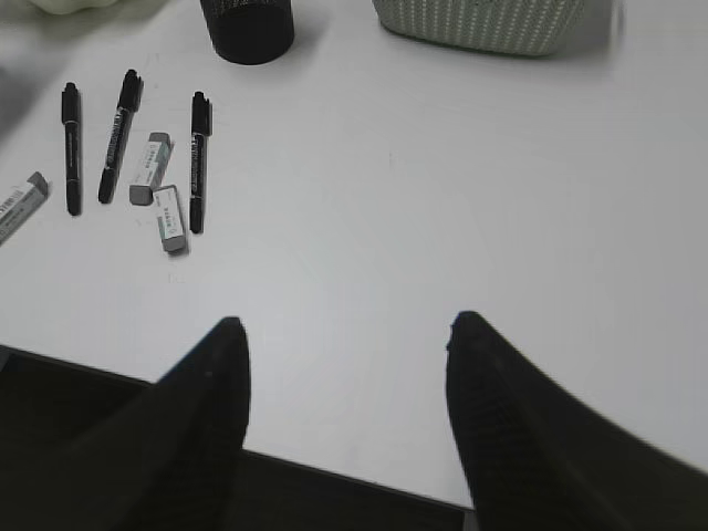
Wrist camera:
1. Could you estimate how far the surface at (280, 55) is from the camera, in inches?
Approximately 19.1 in.
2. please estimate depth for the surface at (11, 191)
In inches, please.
15.4 in.
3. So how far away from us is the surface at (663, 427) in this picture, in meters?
Approximately 0.310 m.
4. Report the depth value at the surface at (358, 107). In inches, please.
I'd estimate 17.6 in.
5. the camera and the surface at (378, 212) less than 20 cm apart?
No
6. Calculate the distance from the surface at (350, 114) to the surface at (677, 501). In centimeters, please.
Somewhere around 41.1 cm.
